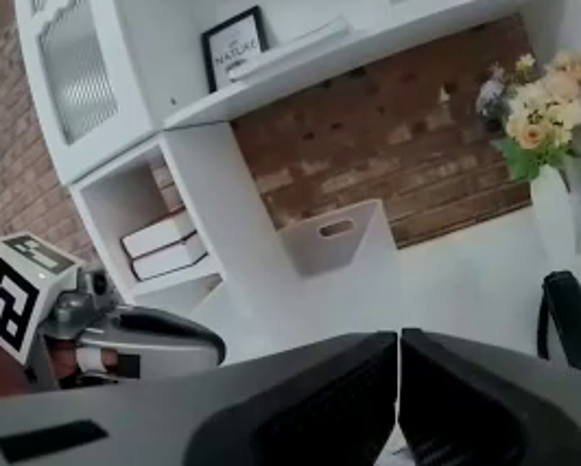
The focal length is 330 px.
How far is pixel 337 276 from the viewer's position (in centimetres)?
79.3

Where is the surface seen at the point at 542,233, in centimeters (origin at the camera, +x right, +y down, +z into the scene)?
(47.3, 1.7, 51.3)

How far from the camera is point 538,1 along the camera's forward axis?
377mm

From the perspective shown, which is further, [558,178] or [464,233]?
[464,233]

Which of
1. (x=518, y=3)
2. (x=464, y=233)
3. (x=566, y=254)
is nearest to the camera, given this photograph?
(x=518, y=3)

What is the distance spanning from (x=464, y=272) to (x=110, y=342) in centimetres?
64.9

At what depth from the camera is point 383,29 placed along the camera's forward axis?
384 mm

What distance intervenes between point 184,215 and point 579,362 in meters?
0.715

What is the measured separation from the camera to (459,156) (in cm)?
68.3

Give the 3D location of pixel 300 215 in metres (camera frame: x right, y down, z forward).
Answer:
(0.024, -0.045, 0.880)

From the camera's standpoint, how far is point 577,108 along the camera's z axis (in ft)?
1.098

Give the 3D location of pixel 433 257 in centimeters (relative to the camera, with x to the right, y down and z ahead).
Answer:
(32.2, 6.4, 71.7)

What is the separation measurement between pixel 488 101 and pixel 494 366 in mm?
570

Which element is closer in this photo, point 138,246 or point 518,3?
point 518,3

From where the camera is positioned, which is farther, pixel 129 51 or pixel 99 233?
pixel 99 233

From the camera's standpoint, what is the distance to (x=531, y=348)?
0.398m

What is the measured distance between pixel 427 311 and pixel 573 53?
0.543 metres

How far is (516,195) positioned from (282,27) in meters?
0.682

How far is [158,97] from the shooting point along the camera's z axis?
0.563 metres

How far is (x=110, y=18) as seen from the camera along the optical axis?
0.499 m

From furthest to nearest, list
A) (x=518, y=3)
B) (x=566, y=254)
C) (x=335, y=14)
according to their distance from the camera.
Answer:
1. (x=335, y=14)
2. (x=566, y=254)
3. (x=518, y=3)

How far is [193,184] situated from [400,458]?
522 mm

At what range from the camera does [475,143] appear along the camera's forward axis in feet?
2.158
